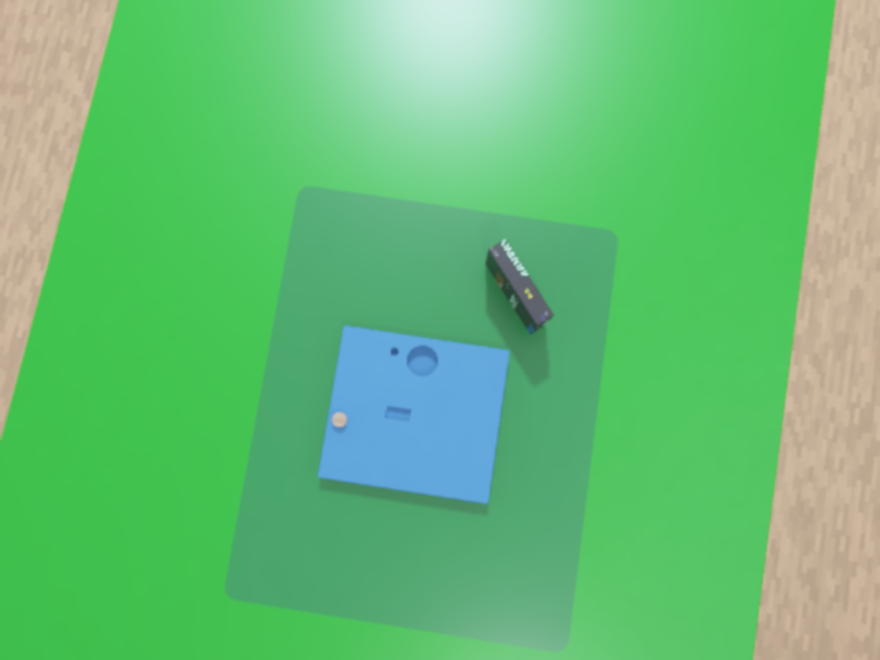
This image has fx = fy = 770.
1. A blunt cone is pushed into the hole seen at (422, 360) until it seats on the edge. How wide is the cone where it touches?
About 0.030 m.
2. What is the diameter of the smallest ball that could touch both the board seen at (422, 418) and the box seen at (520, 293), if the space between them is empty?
About 0.027 m.
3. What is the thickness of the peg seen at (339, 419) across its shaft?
About 0.013 m.
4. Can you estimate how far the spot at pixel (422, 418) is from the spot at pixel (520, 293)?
About 0.149 m.
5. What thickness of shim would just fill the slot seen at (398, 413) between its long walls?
About 0.012 m.
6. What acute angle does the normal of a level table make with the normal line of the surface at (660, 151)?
About 0 deg.
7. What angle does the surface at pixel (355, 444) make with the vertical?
About 90 deg.
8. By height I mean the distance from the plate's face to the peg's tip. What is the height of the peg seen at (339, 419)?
About 0.007 m.
